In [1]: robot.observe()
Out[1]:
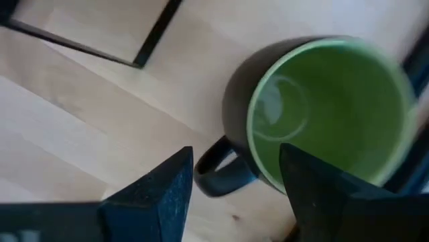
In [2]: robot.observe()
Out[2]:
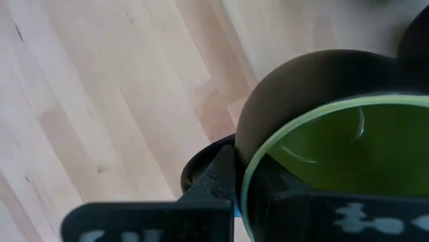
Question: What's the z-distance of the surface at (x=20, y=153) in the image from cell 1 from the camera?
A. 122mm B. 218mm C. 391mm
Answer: B. 218mm

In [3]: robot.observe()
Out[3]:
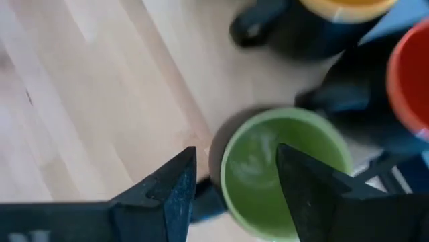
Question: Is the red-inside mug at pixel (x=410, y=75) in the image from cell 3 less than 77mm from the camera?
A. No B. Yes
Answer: A. No

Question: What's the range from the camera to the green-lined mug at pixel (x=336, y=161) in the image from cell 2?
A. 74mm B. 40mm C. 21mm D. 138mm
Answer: D. 138mm

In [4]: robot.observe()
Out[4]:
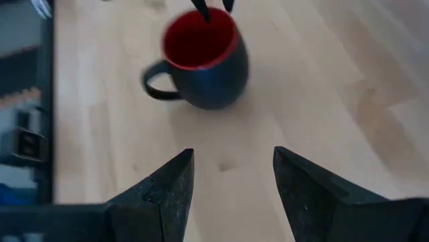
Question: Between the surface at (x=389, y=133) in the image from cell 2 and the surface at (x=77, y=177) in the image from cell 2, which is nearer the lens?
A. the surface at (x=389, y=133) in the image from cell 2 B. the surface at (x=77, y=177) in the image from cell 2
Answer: A. the surface at (x=389, y=133) in the image from cell 2

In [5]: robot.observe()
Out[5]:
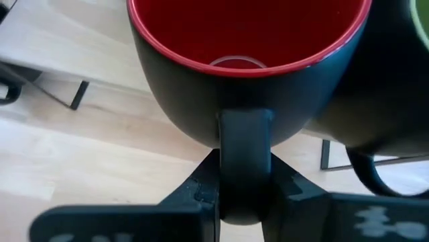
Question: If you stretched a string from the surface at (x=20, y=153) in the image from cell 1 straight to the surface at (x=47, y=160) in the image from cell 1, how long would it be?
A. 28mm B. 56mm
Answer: A. 28mm

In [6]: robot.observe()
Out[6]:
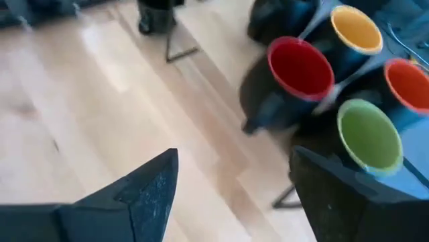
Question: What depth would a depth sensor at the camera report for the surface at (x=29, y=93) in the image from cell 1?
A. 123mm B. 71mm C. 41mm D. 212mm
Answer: D. 212mm

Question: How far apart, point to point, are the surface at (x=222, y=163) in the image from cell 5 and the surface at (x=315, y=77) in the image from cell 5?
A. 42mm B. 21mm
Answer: A. 42mm

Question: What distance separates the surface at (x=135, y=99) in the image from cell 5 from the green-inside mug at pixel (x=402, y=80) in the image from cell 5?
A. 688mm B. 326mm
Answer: B. 326mm

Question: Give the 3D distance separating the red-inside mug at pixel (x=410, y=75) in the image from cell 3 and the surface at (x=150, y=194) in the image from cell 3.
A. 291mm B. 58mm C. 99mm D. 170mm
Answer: D. 170mm

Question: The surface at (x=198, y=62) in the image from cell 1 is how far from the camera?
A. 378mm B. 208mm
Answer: B. 208mm

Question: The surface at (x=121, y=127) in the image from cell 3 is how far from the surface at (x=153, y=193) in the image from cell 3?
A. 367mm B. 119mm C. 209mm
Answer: A. 367mm

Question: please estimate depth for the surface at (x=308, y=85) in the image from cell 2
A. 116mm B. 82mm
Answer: B. 82mm

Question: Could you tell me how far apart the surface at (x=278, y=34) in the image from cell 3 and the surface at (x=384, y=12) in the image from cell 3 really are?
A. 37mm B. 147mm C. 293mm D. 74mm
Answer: D. 74mm

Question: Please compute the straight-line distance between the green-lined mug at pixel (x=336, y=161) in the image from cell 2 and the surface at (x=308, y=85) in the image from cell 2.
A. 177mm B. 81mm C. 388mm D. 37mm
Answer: B. 81mm

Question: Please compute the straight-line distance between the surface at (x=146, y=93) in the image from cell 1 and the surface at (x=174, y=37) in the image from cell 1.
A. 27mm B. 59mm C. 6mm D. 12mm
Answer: B. 59mm

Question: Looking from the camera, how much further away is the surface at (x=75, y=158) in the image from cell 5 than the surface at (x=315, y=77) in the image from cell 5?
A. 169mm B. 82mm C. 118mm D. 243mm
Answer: D. 243mm

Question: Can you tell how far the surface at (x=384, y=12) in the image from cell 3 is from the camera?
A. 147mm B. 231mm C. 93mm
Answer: A. 147mm

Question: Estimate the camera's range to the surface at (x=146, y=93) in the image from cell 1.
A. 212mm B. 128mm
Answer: A. 212mm

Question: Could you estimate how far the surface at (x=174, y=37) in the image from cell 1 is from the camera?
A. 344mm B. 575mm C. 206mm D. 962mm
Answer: C. 206mm

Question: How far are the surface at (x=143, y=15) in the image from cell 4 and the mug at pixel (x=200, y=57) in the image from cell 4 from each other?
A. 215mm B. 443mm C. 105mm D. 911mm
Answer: A. 215mm

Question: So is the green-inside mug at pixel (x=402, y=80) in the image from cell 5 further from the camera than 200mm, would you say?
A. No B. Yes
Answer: A. No

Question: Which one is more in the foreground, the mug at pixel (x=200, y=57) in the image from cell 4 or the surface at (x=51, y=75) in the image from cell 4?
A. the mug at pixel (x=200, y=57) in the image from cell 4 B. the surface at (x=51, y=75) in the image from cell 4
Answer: A. the mug at pixel (x=200, y=57) in the image from cell 4

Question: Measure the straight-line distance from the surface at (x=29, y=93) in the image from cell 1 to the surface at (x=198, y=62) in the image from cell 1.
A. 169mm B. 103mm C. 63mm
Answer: A. 169mm

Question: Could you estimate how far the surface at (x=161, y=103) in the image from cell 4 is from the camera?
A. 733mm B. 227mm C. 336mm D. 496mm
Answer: C. 336mm

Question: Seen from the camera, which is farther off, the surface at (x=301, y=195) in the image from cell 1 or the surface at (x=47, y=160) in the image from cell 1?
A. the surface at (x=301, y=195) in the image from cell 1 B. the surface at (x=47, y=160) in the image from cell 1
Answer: B. the surface at (x=47, y=160) in the image from cell 1

